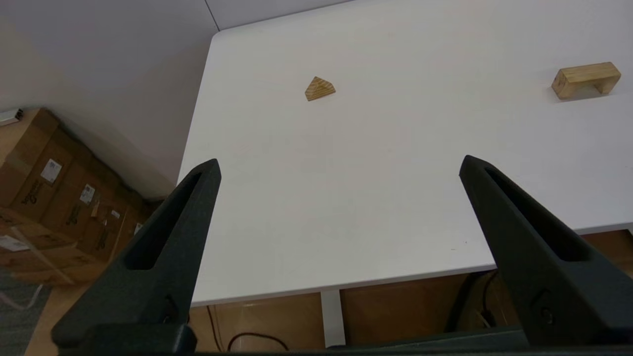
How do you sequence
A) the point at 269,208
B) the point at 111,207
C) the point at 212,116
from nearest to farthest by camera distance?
1. the point at 269,208
2. the point at 212,116
3. the point at 111,207

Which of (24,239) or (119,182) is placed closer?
(24,239)

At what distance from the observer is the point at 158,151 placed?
103.7 cm

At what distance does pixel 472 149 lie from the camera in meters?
0.41

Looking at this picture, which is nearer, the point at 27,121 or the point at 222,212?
the point at 222,212

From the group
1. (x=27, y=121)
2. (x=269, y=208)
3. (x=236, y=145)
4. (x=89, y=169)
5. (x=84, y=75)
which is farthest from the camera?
(x=89, y=169)

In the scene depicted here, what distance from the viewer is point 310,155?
456 mm

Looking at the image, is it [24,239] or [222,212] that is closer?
[222,212]

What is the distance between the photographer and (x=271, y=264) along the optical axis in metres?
0.37

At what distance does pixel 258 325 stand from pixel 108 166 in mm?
800

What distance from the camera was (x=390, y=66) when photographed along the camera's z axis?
1.756ft

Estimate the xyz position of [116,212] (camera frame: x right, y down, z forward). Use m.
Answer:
(-0.776, 0.115, 1.202)

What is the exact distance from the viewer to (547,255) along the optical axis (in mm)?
77

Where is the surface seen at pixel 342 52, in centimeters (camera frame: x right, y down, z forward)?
(3.9, -23.7, 58.0)

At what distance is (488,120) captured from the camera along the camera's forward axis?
0.44 metres

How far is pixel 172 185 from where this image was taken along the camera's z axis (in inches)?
51.60

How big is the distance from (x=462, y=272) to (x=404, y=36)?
1.418 ft

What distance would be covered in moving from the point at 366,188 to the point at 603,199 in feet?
0.85

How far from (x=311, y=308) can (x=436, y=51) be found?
0.86 metres

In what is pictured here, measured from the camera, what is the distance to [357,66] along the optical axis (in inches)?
21.68

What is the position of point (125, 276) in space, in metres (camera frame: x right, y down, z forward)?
(-0.044, 0.021, 0.071)

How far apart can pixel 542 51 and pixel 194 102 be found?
0.80 metres

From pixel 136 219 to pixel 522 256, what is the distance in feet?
4.89
